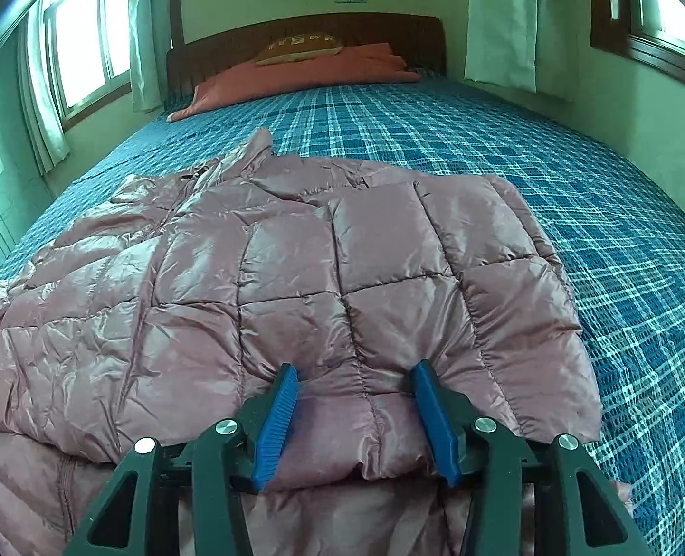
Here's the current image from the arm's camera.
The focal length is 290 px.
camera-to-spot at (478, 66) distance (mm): 478
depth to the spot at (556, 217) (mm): 194
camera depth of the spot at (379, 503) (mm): 79
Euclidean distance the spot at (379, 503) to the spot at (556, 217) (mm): 241
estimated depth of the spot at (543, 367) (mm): 92
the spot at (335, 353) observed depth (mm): 114
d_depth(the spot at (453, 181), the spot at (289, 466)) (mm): 91
